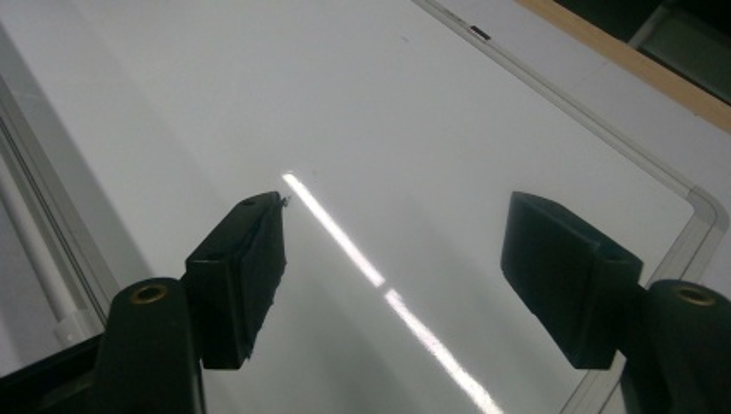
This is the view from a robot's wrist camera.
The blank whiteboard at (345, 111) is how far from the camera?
The depth is 218mm.
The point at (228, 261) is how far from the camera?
The depth is 69mm.
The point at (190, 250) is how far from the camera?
The depth is 155mm.
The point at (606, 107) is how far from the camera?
The depth is 278mm.
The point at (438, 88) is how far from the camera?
The depth is 245mm.
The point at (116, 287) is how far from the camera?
The depth is 142mm.
